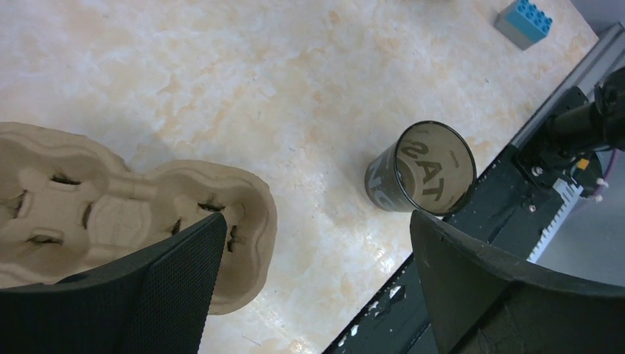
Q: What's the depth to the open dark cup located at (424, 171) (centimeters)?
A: 36 centimeters
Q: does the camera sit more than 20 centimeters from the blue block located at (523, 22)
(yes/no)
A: Yes
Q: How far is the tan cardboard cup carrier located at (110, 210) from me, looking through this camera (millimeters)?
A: 213 millimeters
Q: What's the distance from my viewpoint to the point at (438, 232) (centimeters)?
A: 11 centimeters
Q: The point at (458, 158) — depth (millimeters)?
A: 315 millimeters
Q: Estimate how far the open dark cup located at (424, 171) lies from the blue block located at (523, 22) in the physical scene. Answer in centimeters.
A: 30 centimeters
